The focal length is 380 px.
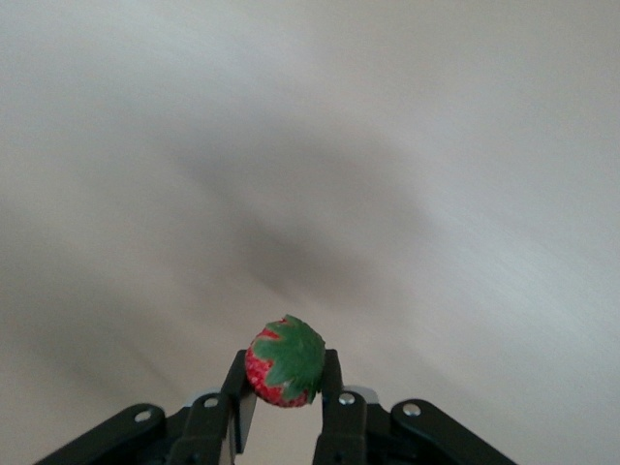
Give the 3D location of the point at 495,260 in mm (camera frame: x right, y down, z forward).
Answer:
(107, 15, 218)

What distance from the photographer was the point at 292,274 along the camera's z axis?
24.1cm

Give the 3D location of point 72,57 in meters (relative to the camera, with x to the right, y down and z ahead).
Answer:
(-0.164, -0.120, 0.253)

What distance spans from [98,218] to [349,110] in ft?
0.62

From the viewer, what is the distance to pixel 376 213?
228mm

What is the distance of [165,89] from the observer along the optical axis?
244mm

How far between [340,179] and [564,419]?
0.642 ft

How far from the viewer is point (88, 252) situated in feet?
0.87

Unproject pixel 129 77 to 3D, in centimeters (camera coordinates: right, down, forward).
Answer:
(-12.2, -10.5, 24.8)

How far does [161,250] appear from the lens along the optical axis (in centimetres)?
25.6

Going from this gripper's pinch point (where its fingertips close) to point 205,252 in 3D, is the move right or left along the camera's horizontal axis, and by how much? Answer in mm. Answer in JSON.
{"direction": "left", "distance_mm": 60}

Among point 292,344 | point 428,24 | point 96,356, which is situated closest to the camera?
point 292,344

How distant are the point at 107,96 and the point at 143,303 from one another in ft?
0.47

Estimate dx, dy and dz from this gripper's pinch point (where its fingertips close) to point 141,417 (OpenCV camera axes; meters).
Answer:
(-0.038, -0.007, -0.057)

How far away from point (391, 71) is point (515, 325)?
16.7cm

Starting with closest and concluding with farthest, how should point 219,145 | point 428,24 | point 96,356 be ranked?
point 428,24, point 219,145, point 96,356

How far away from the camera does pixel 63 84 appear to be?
10.10 inches

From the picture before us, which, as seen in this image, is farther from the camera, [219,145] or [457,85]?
[219,145]

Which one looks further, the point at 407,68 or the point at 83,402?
the point at 83,402

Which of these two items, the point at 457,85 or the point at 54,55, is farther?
the point at 54,55

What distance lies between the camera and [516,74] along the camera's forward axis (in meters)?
0.21

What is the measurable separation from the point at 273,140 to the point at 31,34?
0.19 m

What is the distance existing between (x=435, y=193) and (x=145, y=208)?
189 mm

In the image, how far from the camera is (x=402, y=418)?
106mm

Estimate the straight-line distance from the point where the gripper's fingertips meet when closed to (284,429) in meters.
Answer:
0.12

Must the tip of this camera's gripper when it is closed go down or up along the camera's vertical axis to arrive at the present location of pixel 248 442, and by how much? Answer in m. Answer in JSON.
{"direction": "down", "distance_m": 0.083}

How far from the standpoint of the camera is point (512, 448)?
0.746ft
